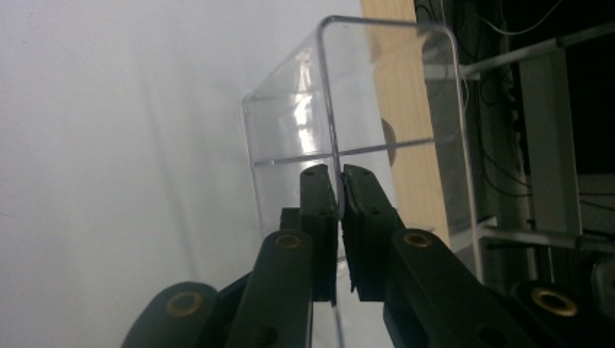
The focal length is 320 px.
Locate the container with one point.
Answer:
(290, 131)

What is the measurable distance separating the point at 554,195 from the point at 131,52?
1518 millimetres

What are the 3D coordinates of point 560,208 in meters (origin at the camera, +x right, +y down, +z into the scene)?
(0.994, 0.136, 1.224)

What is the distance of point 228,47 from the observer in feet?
0.605

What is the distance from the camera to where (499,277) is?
155.5cm

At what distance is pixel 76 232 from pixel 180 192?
0.048 metres

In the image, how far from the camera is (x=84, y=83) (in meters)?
0.146

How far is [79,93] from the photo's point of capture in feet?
0.474

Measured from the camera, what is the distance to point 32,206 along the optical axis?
0.134 metres

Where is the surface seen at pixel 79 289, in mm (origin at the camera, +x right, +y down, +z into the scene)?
(-104, 53, 142)

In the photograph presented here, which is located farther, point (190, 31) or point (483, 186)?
point (483, 186)

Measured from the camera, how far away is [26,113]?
134 mm

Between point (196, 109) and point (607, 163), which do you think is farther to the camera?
point (607, 163)

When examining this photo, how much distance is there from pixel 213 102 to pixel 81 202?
0.082m

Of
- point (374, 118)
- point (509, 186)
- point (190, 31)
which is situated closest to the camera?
point (190, 31)

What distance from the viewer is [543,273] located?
1732 millimetres

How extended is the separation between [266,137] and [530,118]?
4.569 feet

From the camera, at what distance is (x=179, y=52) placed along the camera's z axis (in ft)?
0.555
